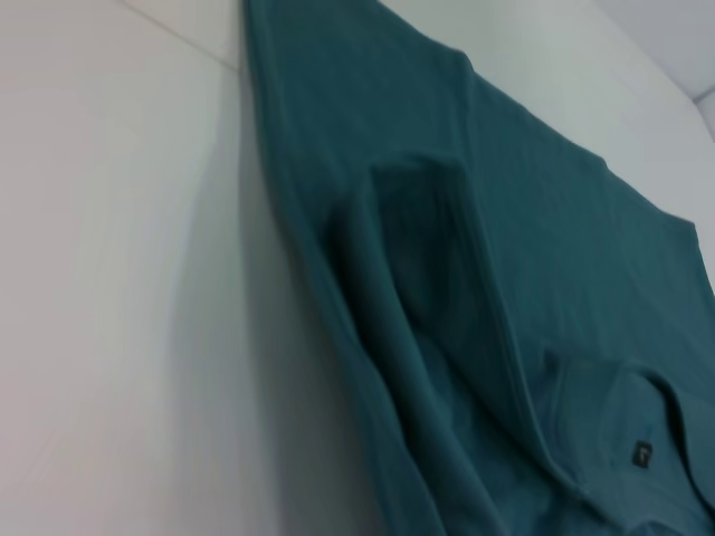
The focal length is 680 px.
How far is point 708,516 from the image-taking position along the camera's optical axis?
424 millimetres

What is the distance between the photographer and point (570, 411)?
0.37 metres

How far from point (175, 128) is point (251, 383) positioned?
4.37 inches

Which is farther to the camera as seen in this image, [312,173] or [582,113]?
[582,113]

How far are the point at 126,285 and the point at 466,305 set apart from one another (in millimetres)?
163

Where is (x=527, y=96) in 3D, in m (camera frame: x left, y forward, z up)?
(-0.151, 0.582, 0.150)

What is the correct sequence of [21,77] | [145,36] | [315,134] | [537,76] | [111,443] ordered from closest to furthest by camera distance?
[111,443] → [21,77] → [145,36] → [315,134] → [537,76]

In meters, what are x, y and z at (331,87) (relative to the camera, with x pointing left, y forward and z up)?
(0.010, 0.371, 0.101)

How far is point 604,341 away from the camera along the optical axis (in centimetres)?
44.9

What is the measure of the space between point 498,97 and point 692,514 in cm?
31.6

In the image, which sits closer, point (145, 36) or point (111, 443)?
point (111, 443)

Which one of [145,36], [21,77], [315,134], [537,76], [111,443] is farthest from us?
[537,76]

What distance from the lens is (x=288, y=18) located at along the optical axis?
1.237 feet

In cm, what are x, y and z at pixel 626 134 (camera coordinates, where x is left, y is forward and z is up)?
(-29.3, 73.0, 14.7)

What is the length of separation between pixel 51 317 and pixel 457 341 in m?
0.18

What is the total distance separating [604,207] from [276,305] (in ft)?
1.29

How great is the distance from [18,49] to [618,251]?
450 millimetres

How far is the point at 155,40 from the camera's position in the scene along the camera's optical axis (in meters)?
0.30

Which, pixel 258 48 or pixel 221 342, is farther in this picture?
pixel 258 48

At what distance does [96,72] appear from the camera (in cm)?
26.6

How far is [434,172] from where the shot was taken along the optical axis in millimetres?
334

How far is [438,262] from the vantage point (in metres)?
0.33

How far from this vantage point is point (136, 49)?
287 millimetres
